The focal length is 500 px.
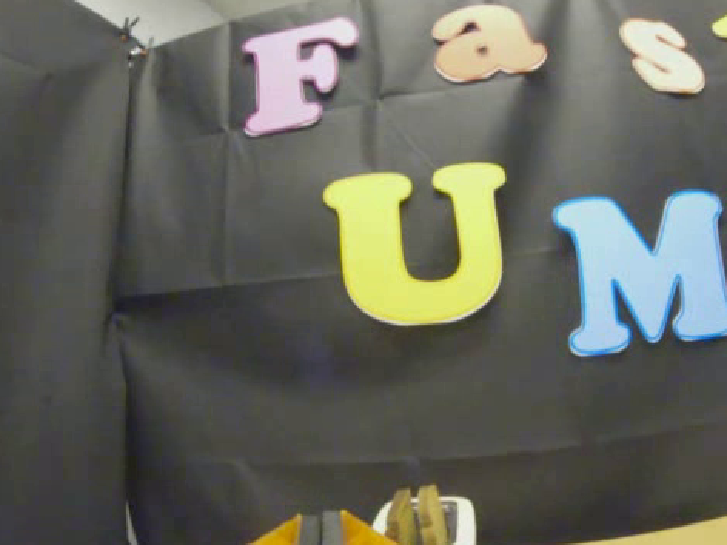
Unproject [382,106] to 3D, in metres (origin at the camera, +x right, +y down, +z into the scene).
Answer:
(0.047, -0.400, 0.995)

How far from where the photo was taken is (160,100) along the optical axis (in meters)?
1.217

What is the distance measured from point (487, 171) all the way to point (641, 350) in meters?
0.463

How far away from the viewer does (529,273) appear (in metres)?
0.843

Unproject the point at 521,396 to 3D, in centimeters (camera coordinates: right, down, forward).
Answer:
(27.9, 23.9, 80.0)

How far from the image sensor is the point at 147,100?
123.6 centimetres

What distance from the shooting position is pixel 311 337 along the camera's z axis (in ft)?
2.998

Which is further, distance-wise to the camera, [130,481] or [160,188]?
[160,188]

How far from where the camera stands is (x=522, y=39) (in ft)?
3.038

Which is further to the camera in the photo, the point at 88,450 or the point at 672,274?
the point at 88,450

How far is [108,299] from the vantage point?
105.6 cm

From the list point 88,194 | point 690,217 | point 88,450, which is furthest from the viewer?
point 88,194

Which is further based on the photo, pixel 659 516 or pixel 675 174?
pixel 675 174

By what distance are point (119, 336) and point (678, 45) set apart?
4.958 ft

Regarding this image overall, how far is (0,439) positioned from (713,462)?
4.255 feet

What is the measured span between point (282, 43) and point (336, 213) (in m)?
0.581

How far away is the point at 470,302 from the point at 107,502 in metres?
0.915

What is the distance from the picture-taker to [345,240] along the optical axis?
935 mm

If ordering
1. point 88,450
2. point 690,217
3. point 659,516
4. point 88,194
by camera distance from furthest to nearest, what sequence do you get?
1. point 88,194
2. point 88,450
3. point 690,217
4. point 659,516

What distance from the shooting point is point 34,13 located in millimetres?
863

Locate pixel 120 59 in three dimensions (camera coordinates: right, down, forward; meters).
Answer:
(-0.703, -0.745, 1.219)

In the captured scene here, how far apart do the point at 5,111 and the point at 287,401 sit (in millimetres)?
926

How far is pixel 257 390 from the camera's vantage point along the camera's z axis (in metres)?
0.916
